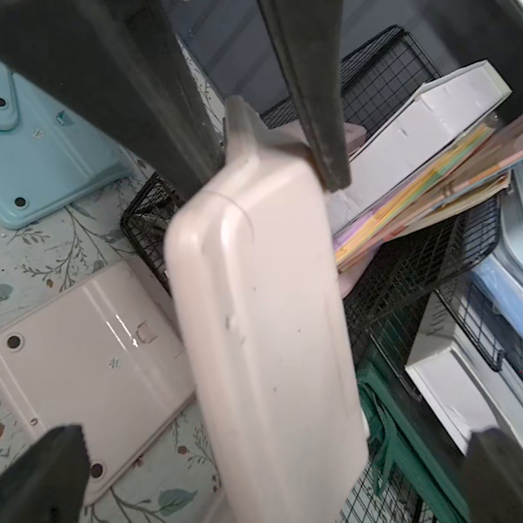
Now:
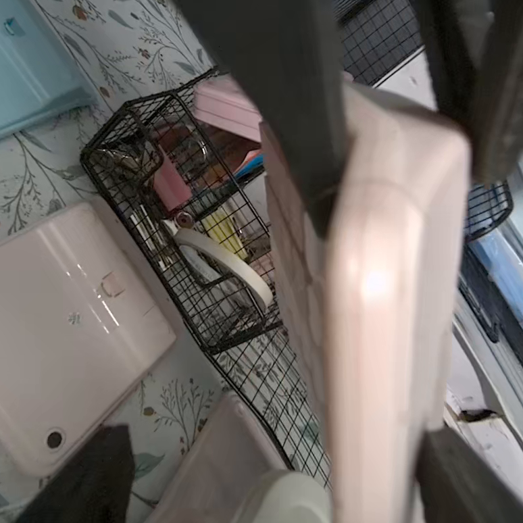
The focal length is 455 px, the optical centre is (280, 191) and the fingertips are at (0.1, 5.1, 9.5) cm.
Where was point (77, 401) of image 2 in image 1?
[116, 437]
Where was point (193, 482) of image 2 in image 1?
[220, 518]
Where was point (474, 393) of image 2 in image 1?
[489, 415]
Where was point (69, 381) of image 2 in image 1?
[109, 418]
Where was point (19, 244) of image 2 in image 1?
[68, 299]
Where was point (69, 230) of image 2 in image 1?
[109, 285]
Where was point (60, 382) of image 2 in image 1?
[101, 419]
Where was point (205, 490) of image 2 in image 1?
out of view
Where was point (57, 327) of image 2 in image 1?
[99, 370]
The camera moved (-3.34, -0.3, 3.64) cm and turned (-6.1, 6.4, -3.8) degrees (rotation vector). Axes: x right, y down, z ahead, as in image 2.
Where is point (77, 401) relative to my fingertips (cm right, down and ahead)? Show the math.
Match in image 1: (116, 437)
Lens distortion: small
With the camera's turn undone = (116, 437) rotated by (6.1, -6.4, 3.8) degrees = (51, 375)
Shift in x = 51 − 77 = -26 px
Pixels from centre = 51 − 280 = -229 px
Depth = (focal length × move right − pixels from centre × move ahead) / shift = (455 × (-3.34) − (-229) × 3.64) / (-26) = (-1519.7 − (-833.56)) / (-26) = -686.14 / (-26) = 26.4 cm
Right of the camera ≈ -11.8 cm
Down from the camera ≈ 11.4 cm
From the fingertips = (right, down, depth) − fingertips = (-11.8, 11.4, 26.4) − (0.1, 5.1, 9.5) = (-11.9, 6.3, 16.9) cm
Is that point where the fingertips would close? no
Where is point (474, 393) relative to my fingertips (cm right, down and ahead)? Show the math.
Match in image 1: (489, 415)
Lens distortion: small
With the camera's turn undone = (489, 415) rotated by (6.1, -6.4, 3.8) degrees = (410, 360)
Shift in x = 410 − 474 = -64 px
Pixels from centre = 410 − 280 = 130 px
Depth = (focal length × move right − pixels from centre × move ahead) / shift = (455 × (-3.34) − 130 × 3.64) / (-64) = (-1519.7 − 473.2) / (-64) = -1992.9 / (-64) = 31.1 cm
Right of the camera ≈ 13.3 cm
Down from the camera ≈ 12.9 cm
From the fingertips = (right, down, depth) − fingertips = (13.3, 12.9, 31.1) − (0.1, 5.1, 9.5) = (13.2, 7.8, 21.6) cm
Is that point where the fingertips would close? no
